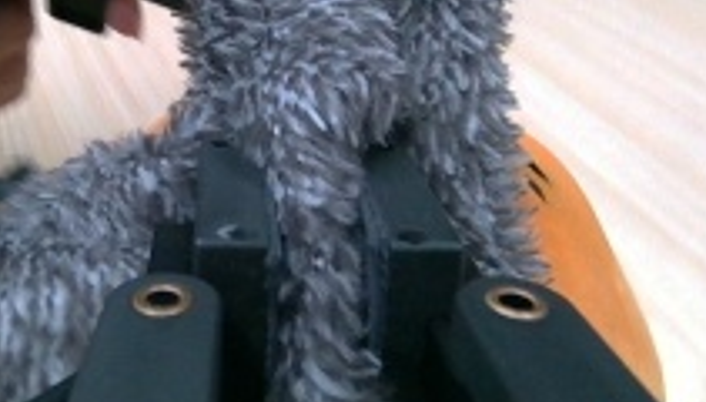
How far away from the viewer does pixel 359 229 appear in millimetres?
85

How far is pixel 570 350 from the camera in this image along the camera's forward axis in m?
0.068

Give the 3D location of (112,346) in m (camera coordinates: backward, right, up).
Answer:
(-0.062, -0.021, -0.013)

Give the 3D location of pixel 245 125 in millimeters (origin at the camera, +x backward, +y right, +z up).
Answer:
(-87, -13, 9)

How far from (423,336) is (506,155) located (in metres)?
0.029

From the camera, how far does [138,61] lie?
35.4cm

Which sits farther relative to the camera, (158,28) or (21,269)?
(158,28)

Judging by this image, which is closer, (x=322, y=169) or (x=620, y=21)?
(x=322, y=169)

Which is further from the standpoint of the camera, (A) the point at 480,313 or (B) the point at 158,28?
(B) the point at 158,28

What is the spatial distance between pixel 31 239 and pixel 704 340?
8.99 inches

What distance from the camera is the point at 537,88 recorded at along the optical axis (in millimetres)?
348

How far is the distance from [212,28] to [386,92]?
2.3 centimetres

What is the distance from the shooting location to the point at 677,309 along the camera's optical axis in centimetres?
26.4

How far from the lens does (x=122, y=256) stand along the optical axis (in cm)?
8.7

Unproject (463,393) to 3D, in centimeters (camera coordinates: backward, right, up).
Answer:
(-7.2, 1.0, -1.8)

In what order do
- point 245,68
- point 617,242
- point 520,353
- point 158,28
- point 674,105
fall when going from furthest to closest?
point 158,28, point 674,105, point 617,242, point 245,68, point 520,353

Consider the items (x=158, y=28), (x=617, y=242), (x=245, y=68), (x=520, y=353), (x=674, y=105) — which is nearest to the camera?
(x=520, y=353)

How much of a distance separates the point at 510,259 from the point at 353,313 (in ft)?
0.081

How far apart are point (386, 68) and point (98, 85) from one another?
0.285 m

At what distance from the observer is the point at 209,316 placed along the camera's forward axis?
67 millimetres

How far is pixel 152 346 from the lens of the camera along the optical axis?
6.3 cm

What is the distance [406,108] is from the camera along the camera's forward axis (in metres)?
0.092
